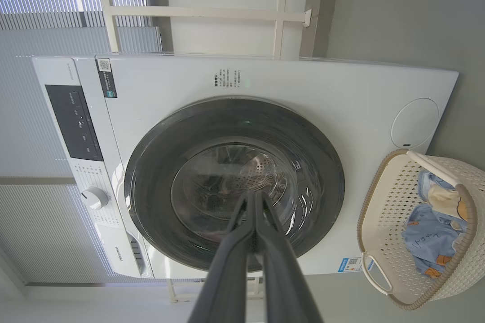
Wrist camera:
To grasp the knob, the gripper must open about 4.9 cm.
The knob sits 48.0 cm from the camera.
